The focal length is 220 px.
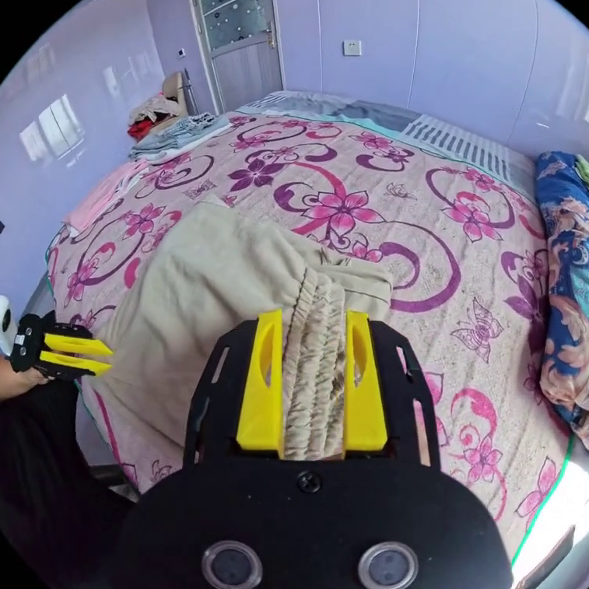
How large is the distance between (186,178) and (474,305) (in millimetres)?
781

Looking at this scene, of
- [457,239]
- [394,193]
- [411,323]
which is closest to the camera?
[411,323]

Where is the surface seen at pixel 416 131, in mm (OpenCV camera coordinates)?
(471, -675, 664)

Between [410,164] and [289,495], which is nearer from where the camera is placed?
[289,495]

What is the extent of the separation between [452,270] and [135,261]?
2.038 feet

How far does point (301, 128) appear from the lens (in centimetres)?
67.4

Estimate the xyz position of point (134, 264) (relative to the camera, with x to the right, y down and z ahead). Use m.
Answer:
(-0.349, -0.072, 0.410)

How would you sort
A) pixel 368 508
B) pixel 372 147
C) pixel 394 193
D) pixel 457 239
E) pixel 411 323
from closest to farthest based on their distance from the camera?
pixel 368 508
pixel 411 323
pixel 457 239
pixel 394 193
pixel 372 147

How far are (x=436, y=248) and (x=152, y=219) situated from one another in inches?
25.48

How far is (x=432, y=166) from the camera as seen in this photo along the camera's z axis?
0.49 meters

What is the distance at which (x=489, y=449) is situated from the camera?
16.0 centimetres

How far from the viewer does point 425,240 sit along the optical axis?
34.3 centimetres

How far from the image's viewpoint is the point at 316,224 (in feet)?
1.27

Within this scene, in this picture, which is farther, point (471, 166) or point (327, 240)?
point (471, 166)

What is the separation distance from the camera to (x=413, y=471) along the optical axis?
0.04m

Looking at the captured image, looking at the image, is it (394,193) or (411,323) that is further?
(394,193)

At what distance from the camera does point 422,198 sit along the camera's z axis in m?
0.41

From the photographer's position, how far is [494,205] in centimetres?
38.4

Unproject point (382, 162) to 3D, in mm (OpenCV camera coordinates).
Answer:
(226, -360, 500)

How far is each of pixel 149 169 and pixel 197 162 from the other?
245 mm

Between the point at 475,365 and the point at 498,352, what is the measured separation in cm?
5.3

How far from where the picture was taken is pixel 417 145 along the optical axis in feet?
1.93

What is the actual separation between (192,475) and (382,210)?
0.46 metres
